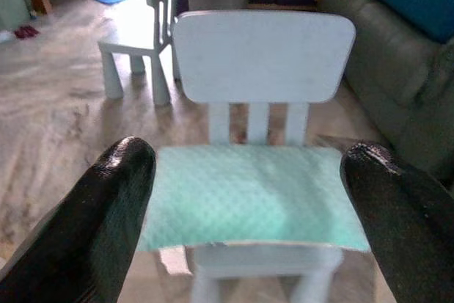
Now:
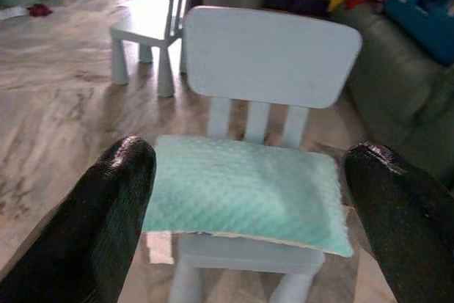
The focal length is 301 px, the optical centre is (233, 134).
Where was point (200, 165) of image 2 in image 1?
[205, 174]
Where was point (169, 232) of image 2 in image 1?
[181, 246]
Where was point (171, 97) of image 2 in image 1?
[167, 104]
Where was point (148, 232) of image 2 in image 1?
[161, 249]
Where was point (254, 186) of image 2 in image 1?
[262, 190]
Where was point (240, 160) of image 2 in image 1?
[245, 164]
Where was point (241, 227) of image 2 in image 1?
[254, 233]
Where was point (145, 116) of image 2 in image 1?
[144, 127]
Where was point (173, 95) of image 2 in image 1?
[169, 102]
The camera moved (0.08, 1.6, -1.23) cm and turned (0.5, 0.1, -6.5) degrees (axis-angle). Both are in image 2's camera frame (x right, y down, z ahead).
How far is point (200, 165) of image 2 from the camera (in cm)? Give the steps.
Same point in image 1: (205, 174)
Lens distortion: small
Without the rotation = (205, 174) rotated by (-0.5, -0.1, 6.5) degrees = (200, 173)
Disparity in y = 173 - 165 = 8 px, too small to triangulate
Depth: about 61.9 cm
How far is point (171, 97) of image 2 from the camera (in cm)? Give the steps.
Same point in image 1: (167, 104)
Lens distortion: small
Without the rotation = (167, 104) rotated by (-0.5, -0.1, 6.5) degrees = (170, 99)
Disparity in y = 99 - 97 = 2 px, too small to triangulate
Depth: about 140.9 cm
